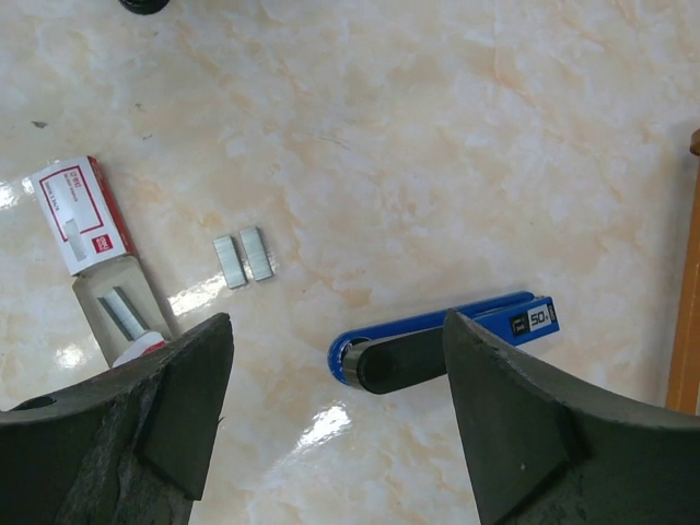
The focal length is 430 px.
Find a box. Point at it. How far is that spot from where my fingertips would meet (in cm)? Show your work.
Where the fingertips would meet: at (339, 324), depth ≈ 14.9 cm
Box: at (71, 190), depth ≈ 26.6 cm
Ahead = object depth − fingertip depth = 26.6 − 14.9 = 11.7 cm
Right of the fingertips ≈ -17.1 cm
Down from the fingertips ≈ -6.7 cm
Straight-line distance = √(ahead² + right² + down²) = √(11.7² + (-17.1)² + (-6.7)²) = 21.8 cm
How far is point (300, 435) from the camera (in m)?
0.284
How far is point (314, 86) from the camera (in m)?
0.310
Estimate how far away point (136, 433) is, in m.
0.078
